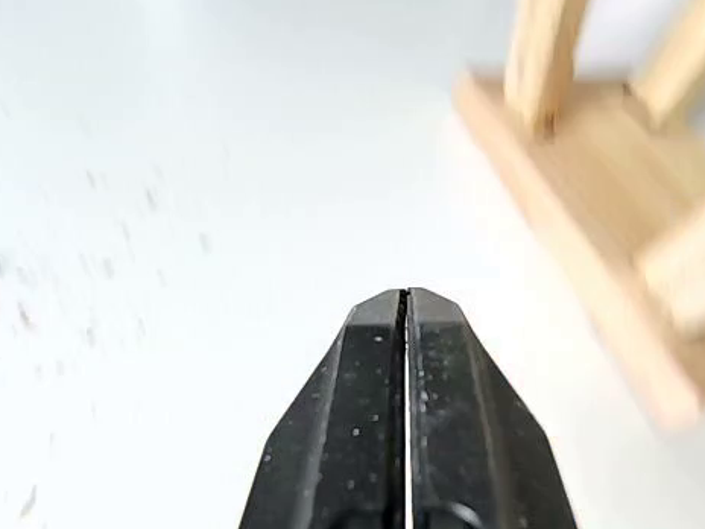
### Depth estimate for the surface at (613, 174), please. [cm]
24.3 centimetres.

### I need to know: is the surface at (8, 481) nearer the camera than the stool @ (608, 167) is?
Yes.

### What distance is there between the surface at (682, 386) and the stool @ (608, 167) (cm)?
12.8 centimetres.

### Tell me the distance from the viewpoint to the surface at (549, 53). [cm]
22.9 centimetres.

